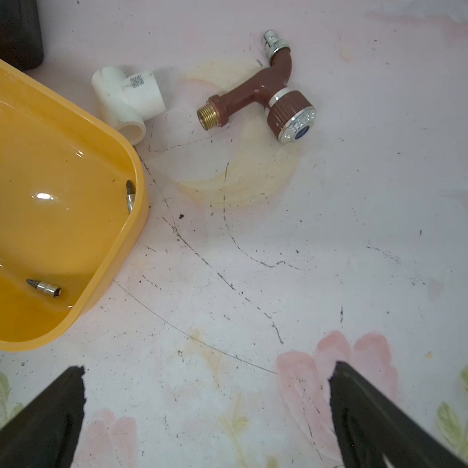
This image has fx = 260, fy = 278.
What horizontal direction, left or right, takes the white pipe fitting near (131, 101) to the brown tap near (289, 109) in this picture?
Right
If the gripper wants to steer clear of the black tool case near (1, 38), which way should it move laterally?
Right
Considering only the image's vertical axis, to reach the black tool case near (1, 38), which way does the brown tap near (289, 109) need to move?
Up
Moving 10 centimetres along the pointing direction, do the gripper's fingertips overshoot the white pipe fitting near (131, 101)? (Y/N)
N
